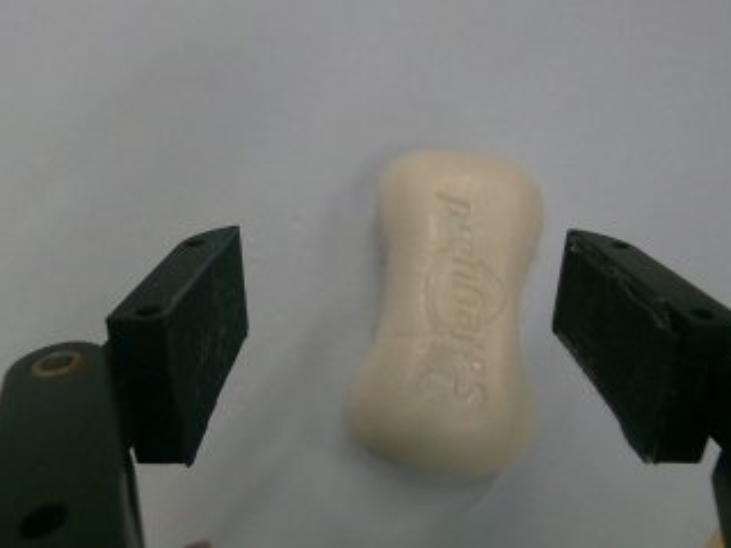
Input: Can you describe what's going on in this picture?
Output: A cream-coloured bar with a narrowed middle and raised lettering lies on a plain, pale surface. Two dark gripper jaws are open on either side of it. Small bits of other things just peek in at the bottom edge.
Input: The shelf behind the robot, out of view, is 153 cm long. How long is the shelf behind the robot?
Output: 153 cm
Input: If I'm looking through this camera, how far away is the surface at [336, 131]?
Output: approx. 17.6 cm
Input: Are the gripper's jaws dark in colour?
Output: Yes, they are black or very dark.
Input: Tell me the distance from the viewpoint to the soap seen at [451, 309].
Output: approx. 13.1 cm
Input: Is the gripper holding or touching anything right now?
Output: No, the jaws are open and not gripping anything.
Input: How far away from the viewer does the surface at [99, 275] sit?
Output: approx. 16.1 cm
